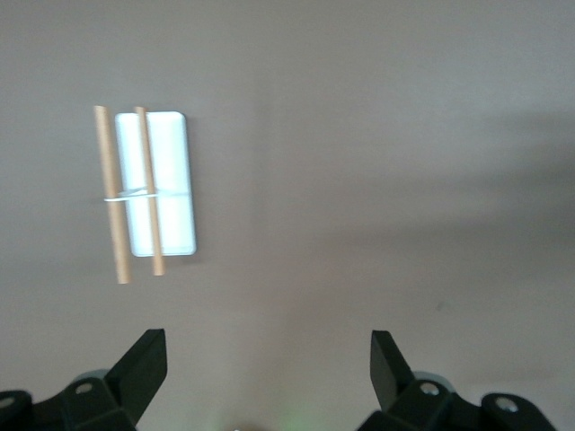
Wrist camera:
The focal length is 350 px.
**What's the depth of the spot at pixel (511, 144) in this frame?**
~589 millimetres

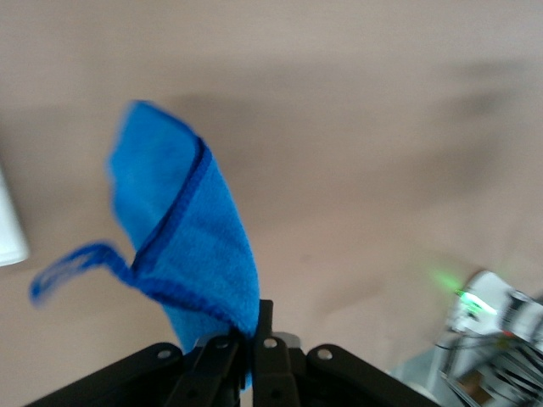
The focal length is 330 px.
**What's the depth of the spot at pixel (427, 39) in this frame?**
~594 millimetres

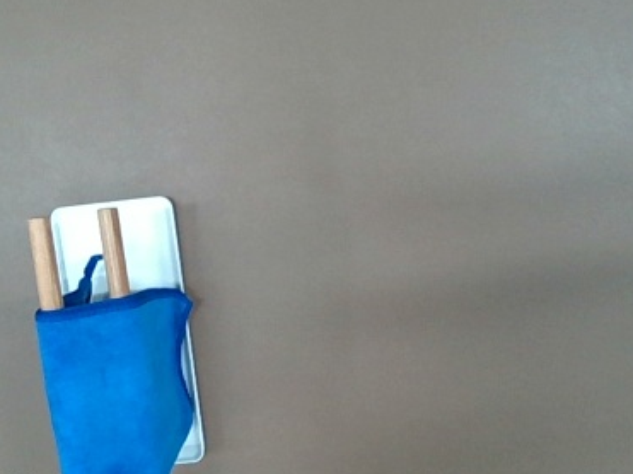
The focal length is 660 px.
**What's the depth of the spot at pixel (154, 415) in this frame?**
~487 millimetres

